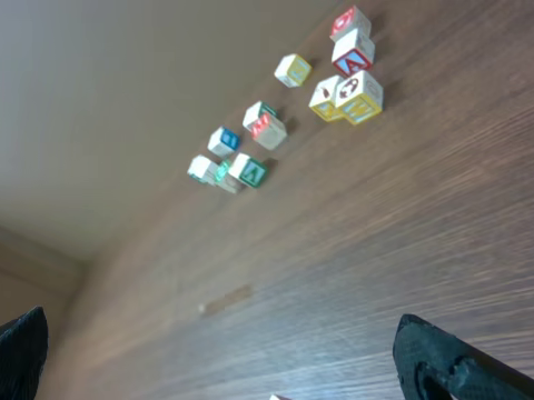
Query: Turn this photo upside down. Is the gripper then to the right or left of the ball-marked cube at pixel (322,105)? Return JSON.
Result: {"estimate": "right"}
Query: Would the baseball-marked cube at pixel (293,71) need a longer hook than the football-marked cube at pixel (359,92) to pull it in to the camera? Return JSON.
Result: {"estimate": "yes"}
